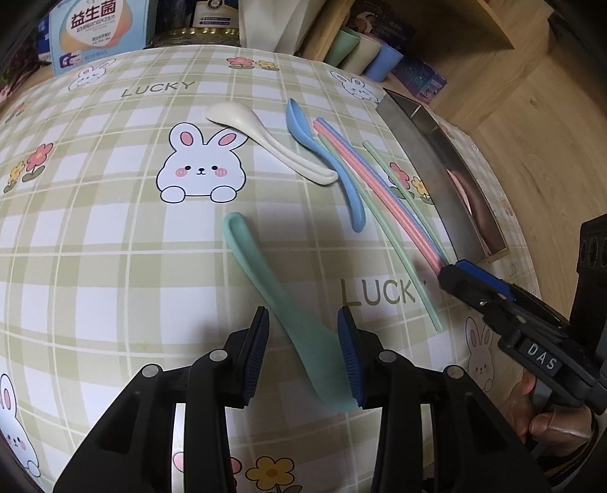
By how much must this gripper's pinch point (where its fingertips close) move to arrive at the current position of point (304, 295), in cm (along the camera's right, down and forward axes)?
(0.2, -0.6, 2.1)

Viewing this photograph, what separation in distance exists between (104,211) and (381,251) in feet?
0.731

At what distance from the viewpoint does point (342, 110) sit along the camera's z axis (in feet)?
0.876

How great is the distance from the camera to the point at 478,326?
203 mm

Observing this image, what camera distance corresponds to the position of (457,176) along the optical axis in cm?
28.1

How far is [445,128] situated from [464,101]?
0.145 meters

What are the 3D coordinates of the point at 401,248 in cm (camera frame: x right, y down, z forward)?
(8.8, -0.3, 19.4)

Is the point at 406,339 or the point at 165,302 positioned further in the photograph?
the point at 406,339

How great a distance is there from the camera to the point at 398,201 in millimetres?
216

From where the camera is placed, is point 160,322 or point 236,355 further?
point 160,322

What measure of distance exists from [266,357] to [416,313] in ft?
0.422

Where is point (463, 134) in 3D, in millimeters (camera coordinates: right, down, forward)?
(467, -340, 494)

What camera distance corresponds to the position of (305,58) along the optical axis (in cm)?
35.1

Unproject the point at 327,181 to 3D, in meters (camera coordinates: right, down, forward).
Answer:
(0.021, -0.056, 0.181)

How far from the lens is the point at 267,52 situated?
296 mm

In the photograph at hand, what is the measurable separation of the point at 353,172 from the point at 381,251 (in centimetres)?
8.5

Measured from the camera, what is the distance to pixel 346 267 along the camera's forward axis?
0.171 meters

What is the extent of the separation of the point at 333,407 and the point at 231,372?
0.294 ft

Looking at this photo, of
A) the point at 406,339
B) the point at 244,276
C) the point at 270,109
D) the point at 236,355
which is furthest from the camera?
the point at 270,109

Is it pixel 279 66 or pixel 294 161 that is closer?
pixel 294 161

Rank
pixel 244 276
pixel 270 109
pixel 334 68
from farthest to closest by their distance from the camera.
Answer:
pixel 334 68 → pixel 270 109 → pixel 244 276

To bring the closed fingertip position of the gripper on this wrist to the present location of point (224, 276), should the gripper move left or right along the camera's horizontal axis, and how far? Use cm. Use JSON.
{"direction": "left", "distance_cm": 4.8}

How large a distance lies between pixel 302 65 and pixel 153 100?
10.23 inches

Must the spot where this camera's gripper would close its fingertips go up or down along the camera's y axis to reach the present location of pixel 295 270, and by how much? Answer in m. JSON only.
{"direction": "up", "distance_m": 0.022}

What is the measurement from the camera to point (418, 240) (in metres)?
0.206

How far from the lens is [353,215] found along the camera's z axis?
0.181 metres

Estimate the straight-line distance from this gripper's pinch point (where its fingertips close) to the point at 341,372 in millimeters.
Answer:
48
